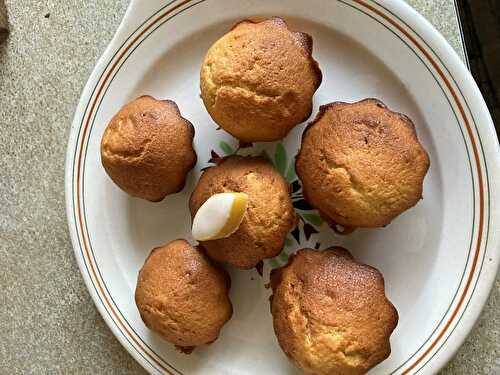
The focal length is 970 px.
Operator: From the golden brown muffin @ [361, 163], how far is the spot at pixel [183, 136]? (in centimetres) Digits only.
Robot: 11.5
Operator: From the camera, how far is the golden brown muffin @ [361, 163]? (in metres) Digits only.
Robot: 0.557
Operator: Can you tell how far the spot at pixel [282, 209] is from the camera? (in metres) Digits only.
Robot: 0.573
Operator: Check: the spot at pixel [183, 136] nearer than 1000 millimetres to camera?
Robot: yes
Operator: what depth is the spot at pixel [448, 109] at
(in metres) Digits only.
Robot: 0.592
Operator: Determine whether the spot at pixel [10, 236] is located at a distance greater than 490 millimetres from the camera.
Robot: yes
